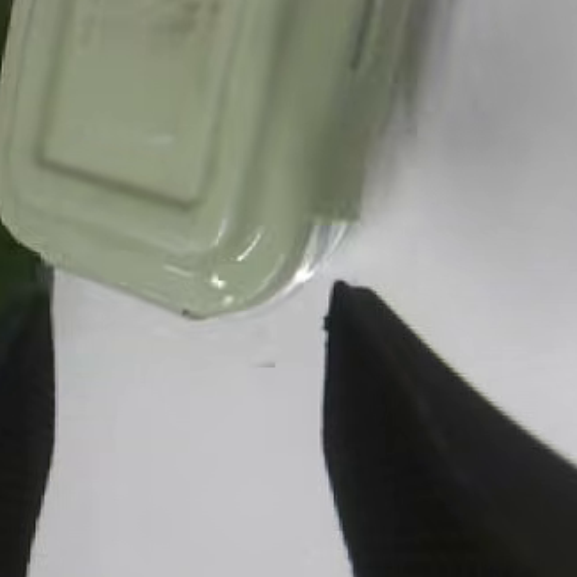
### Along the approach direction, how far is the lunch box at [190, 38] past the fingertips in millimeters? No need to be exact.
Approx. 96 mm.

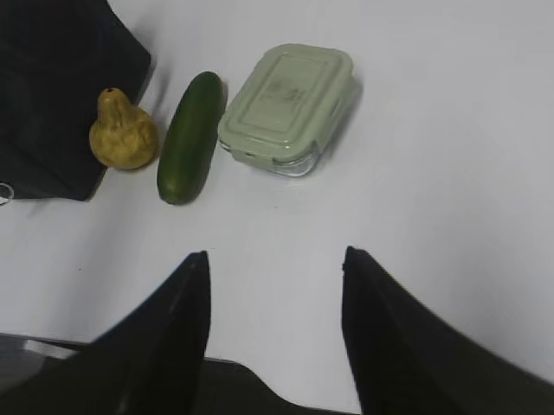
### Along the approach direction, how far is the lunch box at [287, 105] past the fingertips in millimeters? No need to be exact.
Approx. 296 mm.

